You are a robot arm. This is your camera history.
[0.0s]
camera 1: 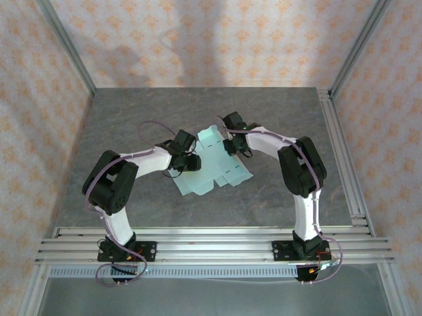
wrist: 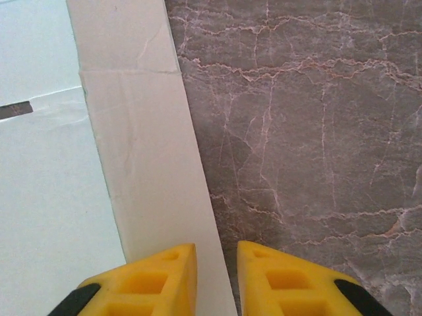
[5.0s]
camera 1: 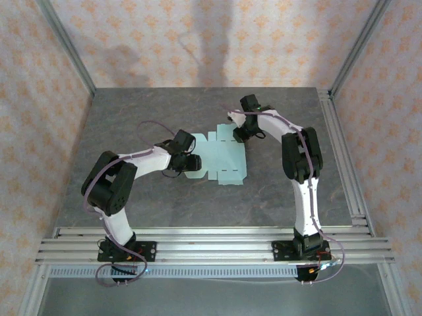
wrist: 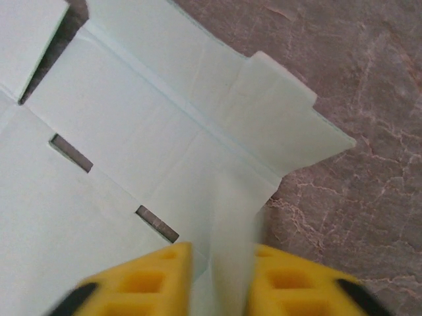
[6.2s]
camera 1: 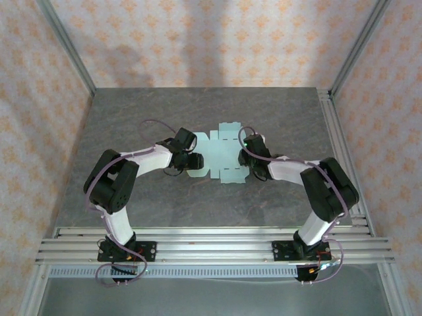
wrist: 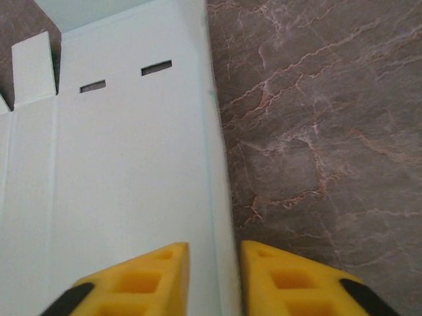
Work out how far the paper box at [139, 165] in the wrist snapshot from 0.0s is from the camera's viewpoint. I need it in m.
0.105 meters, roughly.
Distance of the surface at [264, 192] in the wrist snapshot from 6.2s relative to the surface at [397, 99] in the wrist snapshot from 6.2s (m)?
0.069 meters or so.
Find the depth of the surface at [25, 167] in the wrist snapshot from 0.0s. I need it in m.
Around 0.106 meters.
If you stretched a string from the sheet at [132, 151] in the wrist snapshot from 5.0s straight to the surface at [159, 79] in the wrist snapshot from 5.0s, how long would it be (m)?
I get 0.030 meters.
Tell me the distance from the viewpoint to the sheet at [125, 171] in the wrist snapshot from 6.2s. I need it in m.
I'd estimate 0.138 meters.
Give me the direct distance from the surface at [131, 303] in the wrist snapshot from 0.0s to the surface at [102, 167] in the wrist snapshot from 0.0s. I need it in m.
I get 0.061 meters.
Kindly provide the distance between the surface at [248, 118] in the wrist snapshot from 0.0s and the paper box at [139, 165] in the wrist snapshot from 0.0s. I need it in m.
It comes to 0.048 meters.
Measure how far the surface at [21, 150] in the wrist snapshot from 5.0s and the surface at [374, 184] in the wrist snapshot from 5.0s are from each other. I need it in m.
Around 0.144 meters, point to point.
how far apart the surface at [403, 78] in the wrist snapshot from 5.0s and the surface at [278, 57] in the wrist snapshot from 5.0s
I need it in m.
approx 0.049 meters
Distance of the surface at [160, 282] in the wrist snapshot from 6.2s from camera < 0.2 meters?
Yes
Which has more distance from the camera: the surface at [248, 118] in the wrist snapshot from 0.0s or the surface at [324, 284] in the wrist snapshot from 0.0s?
The surface at [248, 118] in the wrist snapshot from 0.0s is further.
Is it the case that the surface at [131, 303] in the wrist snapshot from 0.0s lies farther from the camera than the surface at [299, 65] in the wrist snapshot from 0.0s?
No
